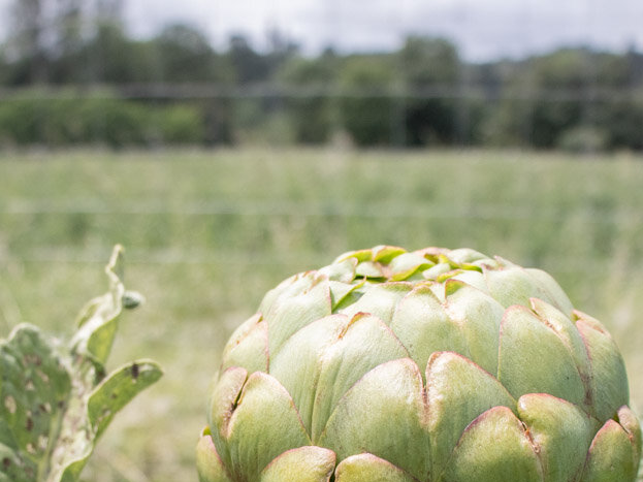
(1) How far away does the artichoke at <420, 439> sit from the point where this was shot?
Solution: 11.9 inches.
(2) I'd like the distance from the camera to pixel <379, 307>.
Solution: 12.4 inches.
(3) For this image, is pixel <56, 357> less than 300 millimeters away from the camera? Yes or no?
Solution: No.
